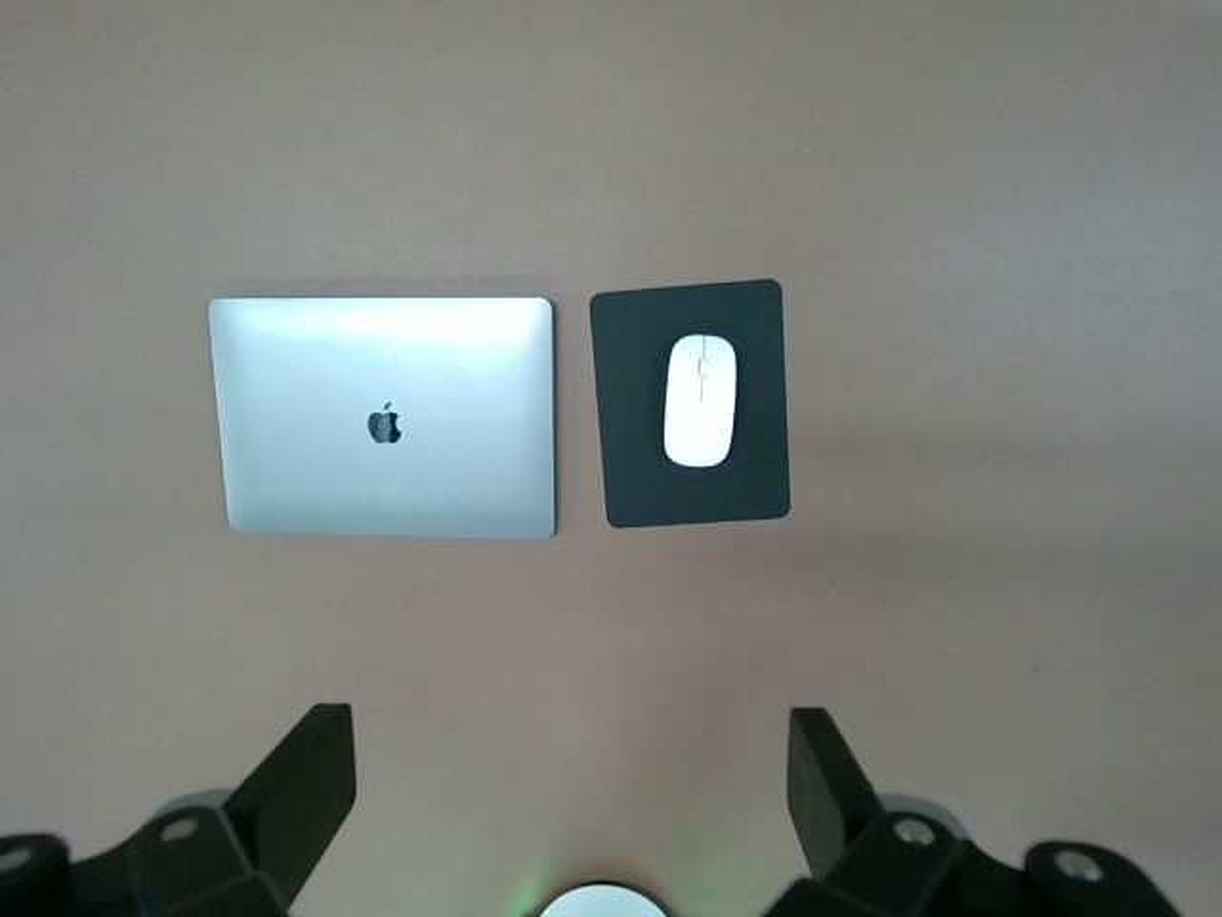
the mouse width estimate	2.2 in
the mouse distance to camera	24.5 in
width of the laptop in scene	8.2 in
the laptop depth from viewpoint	25.7 in
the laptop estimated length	12.0 in
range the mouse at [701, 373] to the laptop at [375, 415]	11.4 in
